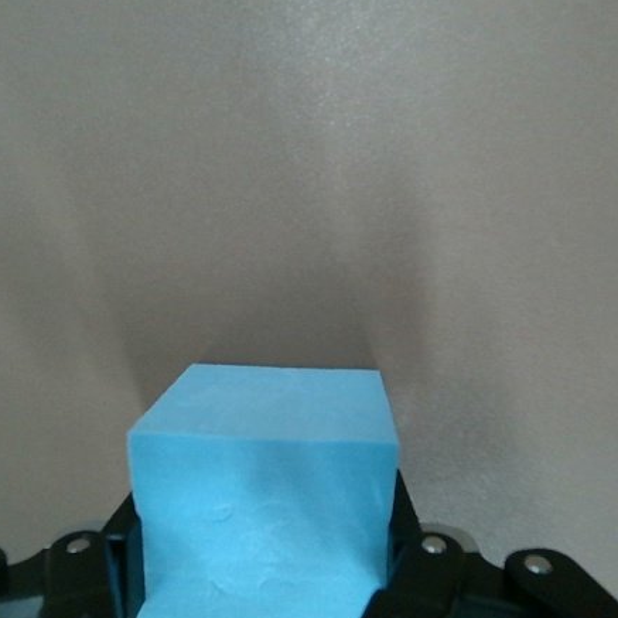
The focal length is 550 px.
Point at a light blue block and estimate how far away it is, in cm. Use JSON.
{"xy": [263, 468], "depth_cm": 12.1}
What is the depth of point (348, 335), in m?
0.17
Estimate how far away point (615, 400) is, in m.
0.17
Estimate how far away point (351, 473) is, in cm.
12.0
